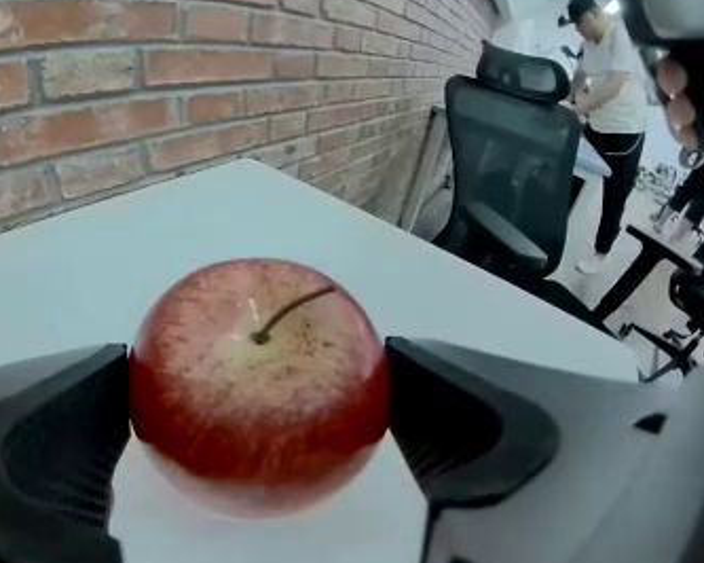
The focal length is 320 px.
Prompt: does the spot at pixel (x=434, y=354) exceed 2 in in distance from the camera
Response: yes

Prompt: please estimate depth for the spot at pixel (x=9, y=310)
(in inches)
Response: about 6.7 in

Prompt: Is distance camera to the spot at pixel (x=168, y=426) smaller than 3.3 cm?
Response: no

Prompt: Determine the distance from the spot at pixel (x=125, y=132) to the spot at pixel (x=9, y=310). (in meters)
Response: about 0.235 m

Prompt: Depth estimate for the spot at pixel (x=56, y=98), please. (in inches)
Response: about 7.4 in

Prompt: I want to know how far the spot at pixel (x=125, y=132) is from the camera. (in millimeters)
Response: about 278 mm

